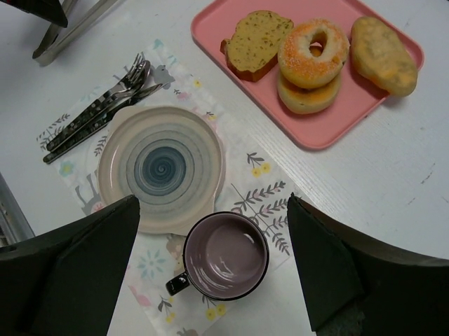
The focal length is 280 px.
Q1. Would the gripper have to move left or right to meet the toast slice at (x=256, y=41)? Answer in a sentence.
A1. Compared with the jaws, the toast slice at (x=256, y=41) is off to the right.

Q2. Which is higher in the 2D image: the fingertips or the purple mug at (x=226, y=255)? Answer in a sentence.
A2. The fingertips are higher in the 2D image.

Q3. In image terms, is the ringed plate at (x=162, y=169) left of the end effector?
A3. Yep.

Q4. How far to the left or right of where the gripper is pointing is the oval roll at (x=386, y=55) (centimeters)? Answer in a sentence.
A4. The left/right displacement of the oval roll at (x=386, y=55) relative to the tool tip is 21.3 centimeters to the right.

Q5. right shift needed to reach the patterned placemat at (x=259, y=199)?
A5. Yep.

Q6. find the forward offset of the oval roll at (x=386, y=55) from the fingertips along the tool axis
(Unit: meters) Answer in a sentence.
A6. In the gripper's forward direction, the gap from the tips to the oval roll at (x=386, y=55) measures 0.259 meters.

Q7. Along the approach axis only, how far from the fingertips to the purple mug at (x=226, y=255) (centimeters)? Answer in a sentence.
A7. The along-axis distance from the fingertips to the purple mug at (x=226, y=255) works out to 5.9 centimeters.

